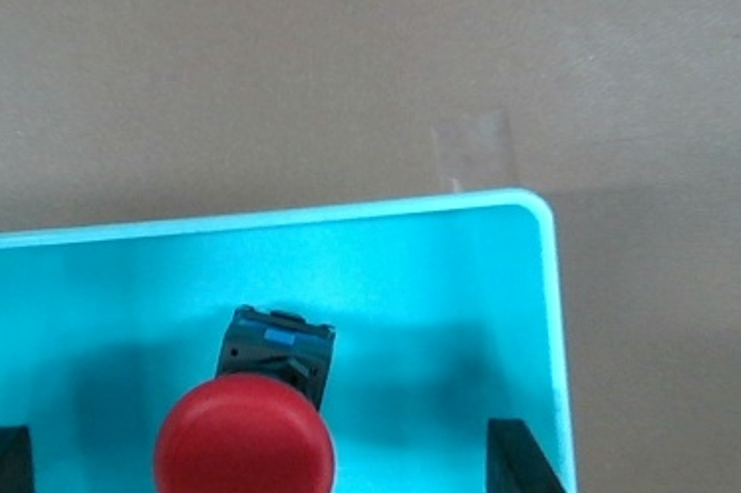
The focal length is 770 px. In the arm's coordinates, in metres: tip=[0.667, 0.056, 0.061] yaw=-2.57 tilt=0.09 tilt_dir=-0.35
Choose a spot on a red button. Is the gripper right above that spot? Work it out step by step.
Red button: pixel (247, 468)
Spot straight below the gripper: (264, 440)
Error right in the image: about -0.004 m
Error up in the image: about -0.006 m
Image right, in the arm's axes = (cos(yaw), sin(yaw)) = (cos(-2.57), sin(-2.57)) = (-0.841, -0.541)
Image up, in the arm's axes = (-sin(yaw), cos(yaw)) = (0.541, -0.841)
Move = error right * image right + error up * image up = -0.004 * (-0.841, -0.541) + (-0.006) * (0.541, -0.841) = (0.000, 0.007) m
Target = tip + move = (0.667, 0.056) + (0.000, 0.007) = (0.667, 0.063) m
Length of the move = sqrt(0.000^2 + 0.007^2) = 0.007 m
Lined up (within 0.02 m)? 0.007 < 0.02, so yes
